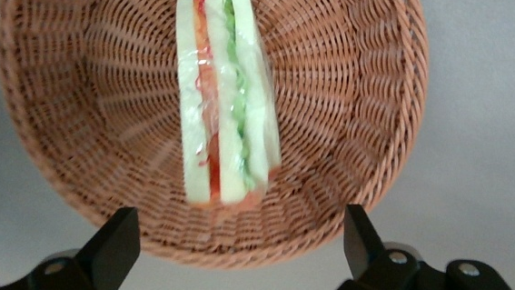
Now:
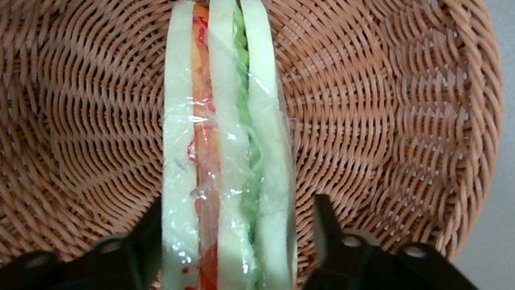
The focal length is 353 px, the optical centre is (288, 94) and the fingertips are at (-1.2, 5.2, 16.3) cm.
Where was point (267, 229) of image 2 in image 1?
[250, 127]
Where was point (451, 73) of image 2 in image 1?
[389, 19]
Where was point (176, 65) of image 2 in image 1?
[183, 28]
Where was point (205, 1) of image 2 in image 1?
out of view
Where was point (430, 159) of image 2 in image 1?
[383, 89]
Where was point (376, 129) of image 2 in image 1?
[344, 72]
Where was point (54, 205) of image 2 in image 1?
[105, 151]
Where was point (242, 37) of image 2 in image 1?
[230, 6]
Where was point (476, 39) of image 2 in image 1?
out of view
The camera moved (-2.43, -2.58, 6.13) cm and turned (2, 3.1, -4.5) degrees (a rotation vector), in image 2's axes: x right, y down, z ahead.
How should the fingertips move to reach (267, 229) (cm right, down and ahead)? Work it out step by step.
Match in image 1: (250, 127)
Lens distortion: small
Without the rotation = (250, 127) rotated by (-2, -3.1, 4.5) degrees = (227, 136)
Shift in y = 136 − 229 = -93 px
Pixels from centre = 136 − 94 = 42 px
Depth = (focal length × move down − pixels from centre × move ahead) ÷ shift = (353 × (-2.58) − 42 × 6.13) ÷ (-93) = (-910.74 − 257.46) ÷ (-93) = -1168.2 ÷ (-93) = 12.6 cm
Right of the camera = (x − centre x) × depth ÷ focal length = (267 − 288) × 12.6 ÷ 353 = -0.7 cm
Down from the camera = (y − centre y) × depth ÷ focal length = (229 − 94) × 12.6 ÷ 353 = 4.8 cm
From the fingertips = (right, down, depth) − fingertips = (-0.7, 4.8, 12.6) − (-1.2, 5.2, 16.3) = (0.5, -0.4, -3.7) cm
Between the fingers? maybe
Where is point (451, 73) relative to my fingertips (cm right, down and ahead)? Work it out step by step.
Match in image 1: (389, 19)
Lens distortion: small
Without the rotation = (389, 19) rotated by (-2, -3.1, 4.5) degrees = (373, 40)
Shift in x = 373 − 451 = -78 px
Pixels from centre = 373 − 288 = 85 px
Depth = (focal length × move right − pixels from centre × move ahead) ÷ shift = (353 × (-2.43) − 85 × 6.13) ÷ (-78) = (-857.79 − 521.05) ÷ (-78) = -1378.84 ÷ (-78) = 17.7 cm
Right of the camera = (x − centre x) × depth ÷ focal length = (451 − 288) × 17.7 ÷ 353 = 8.2 cm
Down from the camera = (y − centre y) × depth ÷ focal length = (73 − 94) × 17.7 ÷ 353 = -1.1 cm
From the fingertips = (right, down, depth) − fingertips = (8.2, -1.1, 17.7) − (-1.2, 5.2, 16.3) = (9.4, -6.3, 1.4) cm
Between the fingers? no
